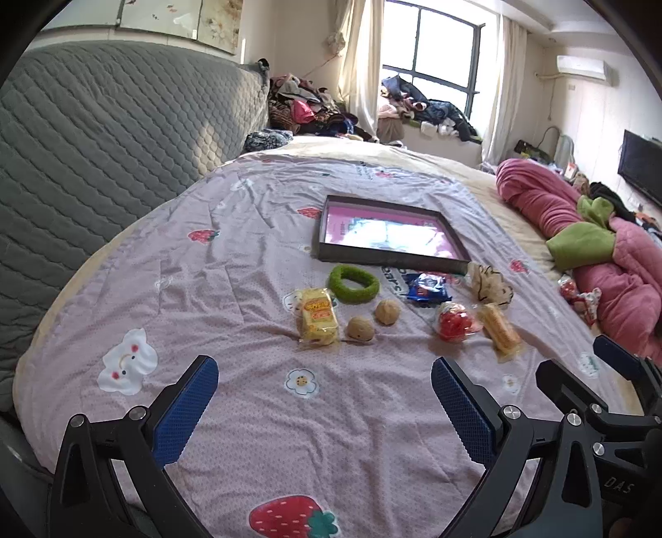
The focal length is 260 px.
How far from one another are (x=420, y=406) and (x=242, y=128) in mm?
1421

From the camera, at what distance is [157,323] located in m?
0.289

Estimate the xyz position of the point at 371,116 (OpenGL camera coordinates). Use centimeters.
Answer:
(45.9, 173.8, -221.1)

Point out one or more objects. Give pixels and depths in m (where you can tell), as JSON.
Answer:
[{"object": "yellow snack pack", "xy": [317, 316], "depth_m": 0.312}, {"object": "blue packet", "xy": [427, 288], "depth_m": 0.378}, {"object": "wrapped cake bar", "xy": [500, 331], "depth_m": 0.304}, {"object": "grey quilted headboard", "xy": [103, 137]}, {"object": "red wrapped sweet", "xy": [455, 323], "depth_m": 0.282}, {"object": "beige scrunchie", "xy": [490, 285], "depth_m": 0.360}]

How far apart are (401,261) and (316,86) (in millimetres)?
2607

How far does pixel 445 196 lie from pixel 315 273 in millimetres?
634

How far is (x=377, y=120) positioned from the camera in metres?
2.246

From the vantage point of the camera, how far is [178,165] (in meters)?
0.682

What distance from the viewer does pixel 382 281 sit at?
1.390ft

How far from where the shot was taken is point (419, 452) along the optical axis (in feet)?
0.649

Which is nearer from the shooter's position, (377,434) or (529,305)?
(377,434)

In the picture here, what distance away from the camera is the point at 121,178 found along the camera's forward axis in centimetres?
44.4

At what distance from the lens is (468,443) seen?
69 mm

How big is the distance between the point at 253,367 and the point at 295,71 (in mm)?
2908

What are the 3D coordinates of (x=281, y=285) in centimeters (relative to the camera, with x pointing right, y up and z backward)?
(-6.8, -0.2, -38.0)

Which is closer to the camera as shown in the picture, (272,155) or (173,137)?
(173,137)

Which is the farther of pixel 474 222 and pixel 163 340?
pixel 474 222

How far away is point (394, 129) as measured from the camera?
241.5cm
